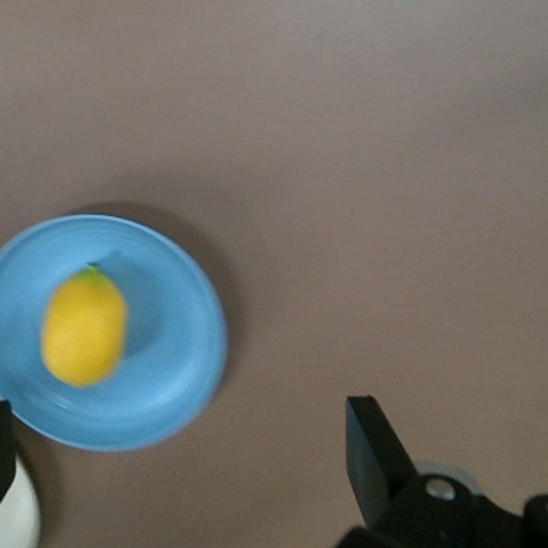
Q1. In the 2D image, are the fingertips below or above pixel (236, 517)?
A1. above

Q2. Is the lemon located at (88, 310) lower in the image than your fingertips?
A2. no

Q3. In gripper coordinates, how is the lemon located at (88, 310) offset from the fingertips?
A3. 8.0 cm left, 4.6 cm down, 23.2 cm forward

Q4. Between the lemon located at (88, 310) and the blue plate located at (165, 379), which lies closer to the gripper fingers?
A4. lemon

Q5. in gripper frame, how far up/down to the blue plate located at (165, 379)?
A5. 11.6 cm down

